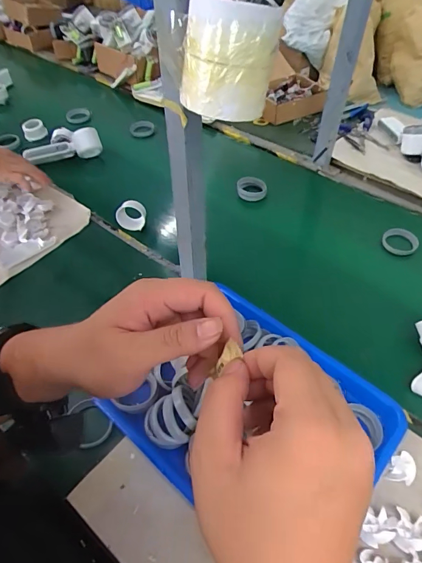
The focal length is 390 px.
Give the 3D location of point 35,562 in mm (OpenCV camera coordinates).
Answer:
(-188, 301, 418)

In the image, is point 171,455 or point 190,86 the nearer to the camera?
point 190,86

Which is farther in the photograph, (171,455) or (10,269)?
(10,269)

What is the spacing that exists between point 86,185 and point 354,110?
2.435 ft

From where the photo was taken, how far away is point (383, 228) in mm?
742

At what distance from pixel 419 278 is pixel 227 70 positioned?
1.744 ft

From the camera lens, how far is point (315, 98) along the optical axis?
40.24 inches

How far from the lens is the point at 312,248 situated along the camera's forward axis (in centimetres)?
75.3

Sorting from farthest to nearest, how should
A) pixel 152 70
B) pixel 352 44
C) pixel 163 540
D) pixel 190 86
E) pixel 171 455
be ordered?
pixel 152 70 → pixel 352 44 → pixel 171 455 → pixel 163 540 → pixel 190 86

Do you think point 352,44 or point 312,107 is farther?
point 312,107

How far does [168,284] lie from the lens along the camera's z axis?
0.26m

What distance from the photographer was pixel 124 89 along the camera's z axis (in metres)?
1.26

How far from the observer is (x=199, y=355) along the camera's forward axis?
0.951 ft

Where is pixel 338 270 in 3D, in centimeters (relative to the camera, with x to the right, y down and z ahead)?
(23.7, -2.0, 72.5)

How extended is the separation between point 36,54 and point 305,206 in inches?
55.90

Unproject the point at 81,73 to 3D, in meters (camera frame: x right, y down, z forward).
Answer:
(-0.468, -0.754, 1.412)

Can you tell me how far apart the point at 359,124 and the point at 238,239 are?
50.1 cm

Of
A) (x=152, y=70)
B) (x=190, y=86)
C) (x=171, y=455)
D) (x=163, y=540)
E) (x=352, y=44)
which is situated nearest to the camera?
(x=190, y=86)

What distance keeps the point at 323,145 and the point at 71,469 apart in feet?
2.50

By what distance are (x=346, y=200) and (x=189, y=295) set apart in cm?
64.0

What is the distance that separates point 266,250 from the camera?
30.69 inches

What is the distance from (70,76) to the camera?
147.4 cm

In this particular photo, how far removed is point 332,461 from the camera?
0.17 metres
